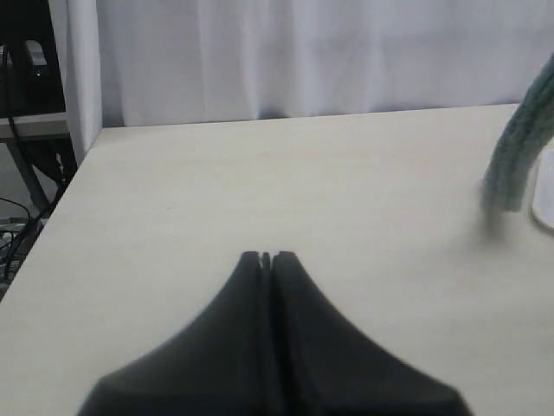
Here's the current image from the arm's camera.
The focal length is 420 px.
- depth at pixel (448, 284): 36.3 centimetres
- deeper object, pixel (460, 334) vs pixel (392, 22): pixel (392, 22)
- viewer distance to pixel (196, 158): 58.8 centimetres
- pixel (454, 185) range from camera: 49.3 centimetres
